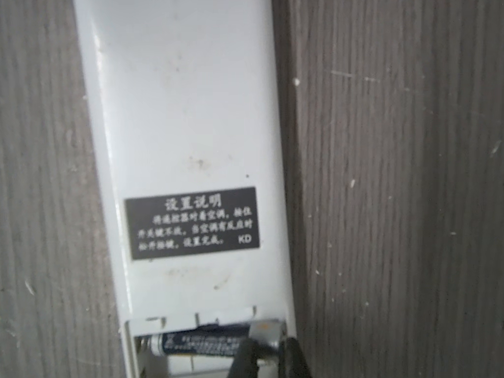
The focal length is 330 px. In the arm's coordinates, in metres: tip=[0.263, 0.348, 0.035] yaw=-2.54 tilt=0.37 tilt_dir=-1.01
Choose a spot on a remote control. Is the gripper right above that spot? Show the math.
Remote control: pixel (177, 97)
Spot straight below the gripper: (267, 312)
Gap right in the picture ~ -0.024 m
Gap up in the picture ~ 0.067 m
Picture right, in the arm's axes = (cos(yaw), sin(yaw)) = (cos(-2.54), sin(-2.54)) = (-0.824, -0.566)
Picture up, in the arm's axes = (-sin(yaw), cos(yaw)) = (0.566, -0.824)
Move = gap right * picture right + gap up * picture up = -0.024 * (-0.824, -0.566) + 0.067 * (0.566, -0.824) = (0.058, -0.042) m
Target = tip + move = (0.263, 0.348) + (0.058, -0.042) = (0.321, 0.306) m
Distance to move = sqrt(0.058**2 + (-0.042)**2) = 0.072 m
Lined up (within 0.02 m)? 0.072 >= 0.02, so no
